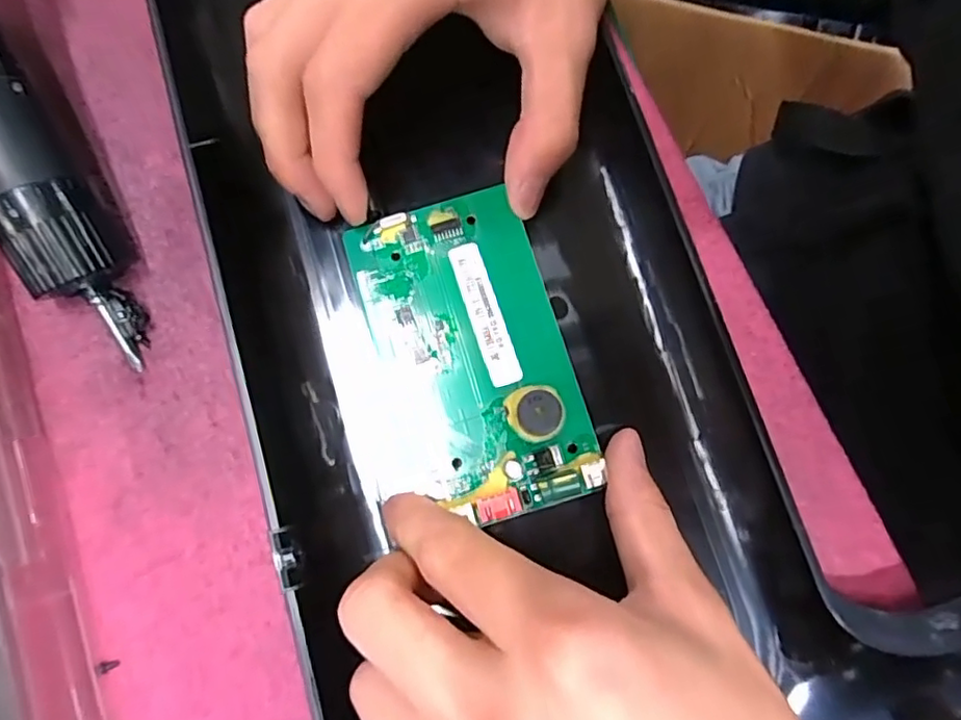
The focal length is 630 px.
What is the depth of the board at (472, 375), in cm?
20.5
